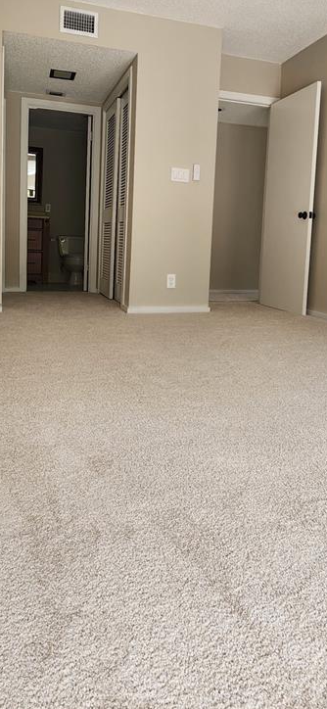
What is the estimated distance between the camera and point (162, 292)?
416 centimetres

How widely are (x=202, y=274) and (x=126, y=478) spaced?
3184mm

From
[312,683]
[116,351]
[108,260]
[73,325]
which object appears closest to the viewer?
[312,683]

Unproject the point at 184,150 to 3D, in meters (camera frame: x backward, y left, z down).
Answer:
(-3.91, -0.18, -1.73)

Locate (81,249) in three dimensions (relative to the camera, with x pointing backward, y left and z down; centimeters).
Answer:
(-724, 124, -163)

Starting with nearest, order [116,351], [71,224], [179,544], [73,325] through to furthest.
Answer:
1. [179,544]
2. [116,351]
3. [73,325]
4. [71,224]

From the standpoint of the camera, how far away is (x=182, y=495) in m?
1.21

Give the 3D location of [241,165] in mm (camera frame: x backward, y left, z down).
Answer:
(-6083, -1015, -2475)

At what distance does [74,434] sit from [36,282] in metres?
5.70

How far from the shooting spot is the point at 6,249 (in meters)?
4.93

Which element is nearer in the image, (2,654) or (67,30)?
(2,654)

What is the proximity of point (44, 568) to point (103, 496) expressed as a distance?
0.89ft

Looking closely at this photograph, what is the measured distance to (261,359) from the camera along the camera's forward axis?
8.47ft

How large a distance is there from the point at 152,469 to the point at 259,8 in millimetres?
3720

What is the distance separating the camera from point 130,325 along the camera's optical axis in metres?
3.47

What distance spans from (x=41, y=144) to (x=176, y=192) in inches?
160

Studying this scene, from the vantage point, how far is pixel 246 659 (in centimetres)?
76

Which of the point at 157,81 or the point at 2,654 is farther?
the point at 157,81

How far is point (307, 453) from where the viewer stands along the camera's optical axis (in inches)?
57.6

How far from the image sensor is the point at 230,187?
6.09 meters

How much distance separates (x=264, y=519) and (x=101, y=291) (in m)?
4.49

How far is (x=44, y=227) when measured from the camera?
6.43 metres
